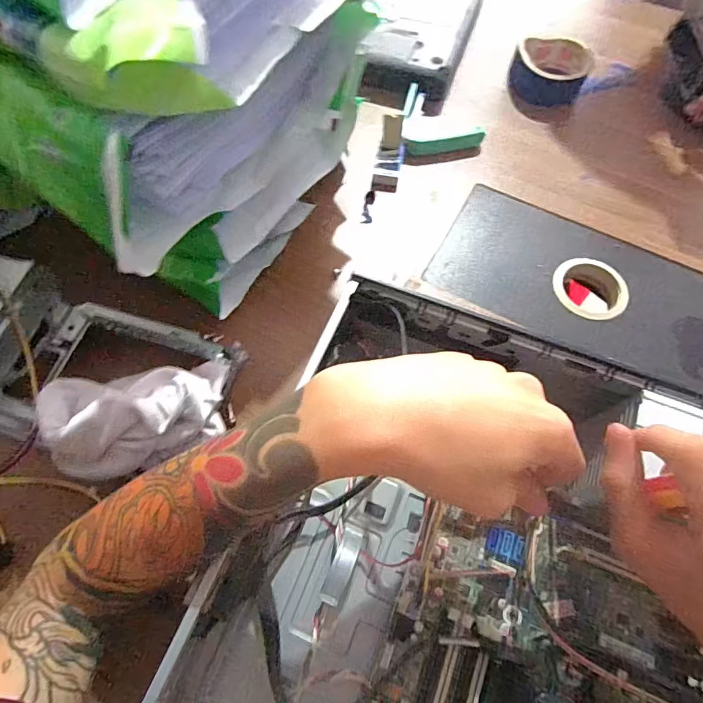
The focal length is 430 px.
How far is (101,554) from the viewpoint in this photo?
218 mm

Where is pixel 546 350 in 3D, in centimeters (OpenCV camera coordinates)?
(13.2, 0.0, 31.1)

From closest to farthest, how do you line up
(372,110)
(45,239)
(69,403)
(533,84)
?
(69,403)
(45,239)
(372,110)
(533,84)

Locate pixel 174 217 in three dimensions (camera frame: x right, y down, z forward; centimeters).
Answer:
(-13.4, -10.0, 32.1)

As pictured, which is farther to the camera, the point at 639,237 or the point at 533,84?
the point at 533,84

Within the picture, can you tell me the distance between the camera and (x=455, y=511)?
0.337m

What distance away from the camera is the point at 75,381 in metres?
0.301

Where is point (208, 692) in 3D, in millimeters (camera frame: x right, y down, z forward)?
(-100, 238, 285)

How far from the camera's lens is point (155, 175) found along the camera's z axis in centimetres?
29.6

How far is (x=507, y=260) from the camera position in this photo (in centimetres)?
46.7

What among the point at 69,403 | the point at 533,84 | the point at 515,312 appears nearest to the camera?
the point at 69,403

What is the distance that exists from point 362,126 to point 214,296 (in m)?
0.263

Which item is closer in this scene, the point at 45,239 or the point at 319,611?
the point at 319,611

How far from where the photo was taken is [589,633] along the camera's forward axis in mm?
311

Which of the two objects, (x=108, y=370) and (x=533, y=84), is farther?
(x=533, y=84)

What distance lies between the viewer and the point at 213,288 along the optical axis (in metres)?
0.371

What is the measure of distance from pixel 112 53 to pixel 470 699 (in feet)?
1.401

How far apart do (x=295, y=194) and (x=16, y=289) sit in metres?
0.253

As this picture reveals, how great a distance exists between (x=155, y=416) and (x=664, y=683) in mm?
389

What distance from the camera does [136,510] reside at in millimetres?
216

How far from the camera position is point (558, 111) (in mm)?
582

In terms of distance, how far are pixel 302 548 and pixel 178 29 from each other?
343 millimetres

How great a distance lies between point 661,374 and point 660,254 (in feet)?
0.460
